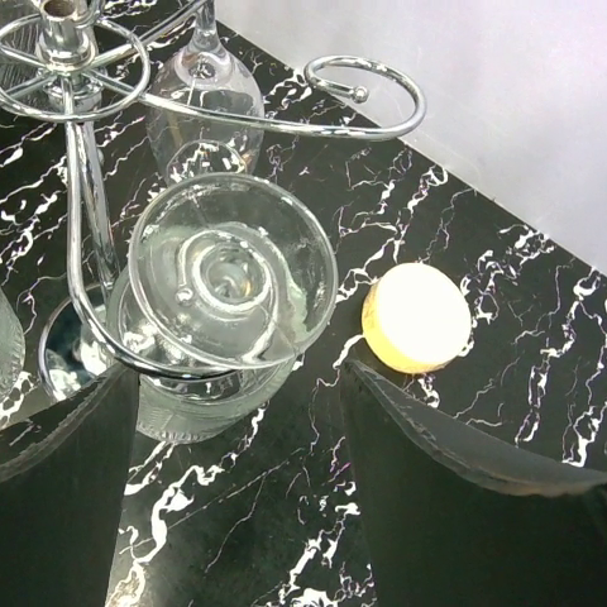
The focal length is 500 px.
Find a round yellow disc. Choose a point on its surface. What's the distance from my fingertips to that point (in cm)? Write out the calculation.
Where the fingertips would meet: pixel (239, 373), depth ~ 14.9 cm
Round yellow disc: pixel (416, 315), depth ~ 48.5 cm
Forward = object depth - fingertip depth = 48.5 - 14.9 = 33.6 cm
Right of the fingertips ~ 17.0 cm
Down from the fingertips ~ -1.3 cm
Total distance = sqrt(forward**2 + right**2 + down**2) = sqrt(33.6**2 + 17.0**2 + (-1.3)**2) = 37.7 cm
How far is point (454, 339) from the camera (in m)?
0.48
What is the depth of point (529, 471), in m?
0.07
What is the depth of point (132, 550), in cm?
39.9
